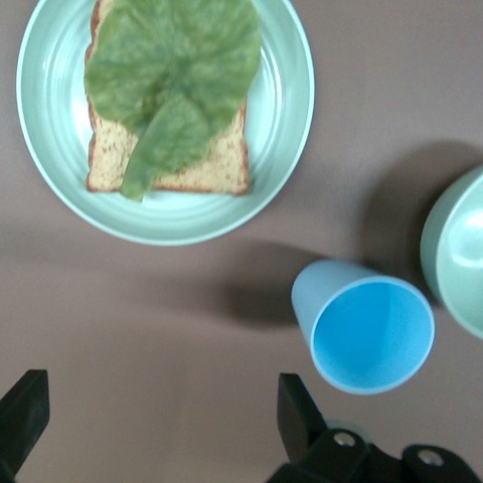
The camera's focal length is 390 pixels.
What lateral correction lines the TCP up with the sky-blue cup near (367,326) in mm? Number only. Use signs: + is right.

146

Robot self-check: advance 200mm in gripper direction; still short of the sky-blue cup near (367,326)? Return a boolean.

False

